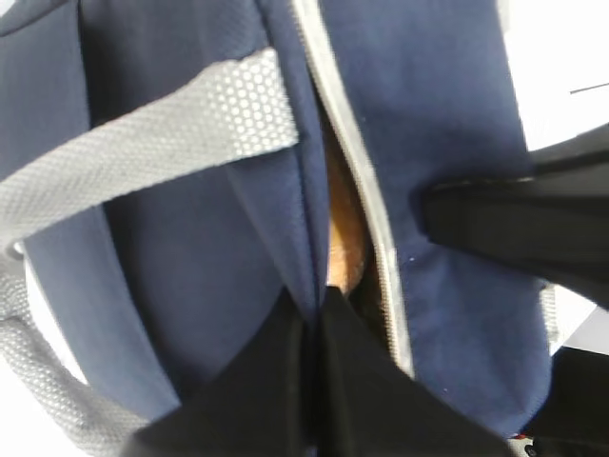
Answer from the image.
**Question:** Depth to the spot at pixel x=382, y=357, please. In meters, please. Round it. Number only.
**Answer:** 0.08

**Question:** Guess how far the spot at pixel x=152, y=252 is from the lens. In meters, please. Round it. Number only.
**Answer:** 0.14

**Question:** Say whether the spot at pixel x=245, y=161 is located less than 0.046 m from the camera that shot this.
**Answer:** nope

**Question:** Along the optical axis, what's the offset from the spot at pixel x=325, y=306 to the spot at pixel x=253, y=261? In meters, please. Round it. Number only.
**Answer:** 0.02

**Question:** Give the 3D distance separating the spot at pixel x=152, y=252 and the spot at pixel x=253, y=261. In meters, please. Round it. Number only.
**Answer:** 0.04

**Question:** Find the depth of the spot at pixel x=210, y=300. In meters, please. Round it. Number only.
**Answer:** 0.14

